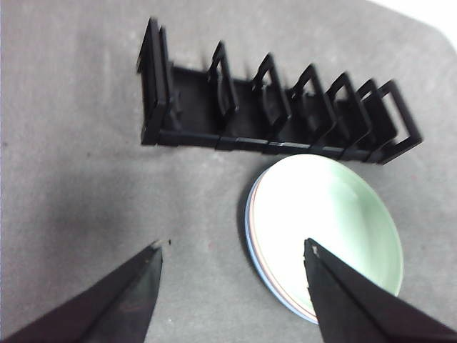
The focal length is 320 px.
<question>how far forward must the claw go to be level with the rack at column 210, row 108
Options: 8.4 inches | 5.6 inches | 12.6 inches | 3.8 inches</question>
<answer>12.6 inches</answer>
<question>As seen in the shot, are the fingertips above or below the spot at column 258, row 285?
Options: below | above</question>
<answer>above</answer>
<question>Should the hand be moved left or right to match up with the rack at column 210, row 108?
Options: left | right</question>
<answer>left</answer>
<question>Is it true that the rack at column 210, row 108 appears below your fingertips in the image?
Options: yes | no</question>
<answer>no</answer>
